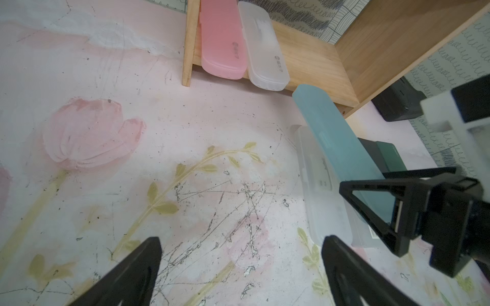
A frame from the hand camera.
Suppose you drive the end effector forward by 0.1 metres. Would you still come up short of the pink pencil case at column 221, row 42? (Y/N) Y
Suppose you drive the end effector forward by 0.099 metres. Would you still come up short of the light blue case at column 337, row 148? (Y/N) Y
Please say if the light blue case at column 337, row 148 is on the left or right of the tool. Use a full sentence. Relative to my fingers, the light blue case at column 337, row 148 is on my right.
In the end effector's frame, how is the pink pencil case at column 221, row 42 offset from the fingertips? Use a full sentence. The TCP reaches the pink pencil case at column 221, row 42 after a tool-frame translation of 0.033 metres left, 0.106 metres up and 0.261 metres forward.
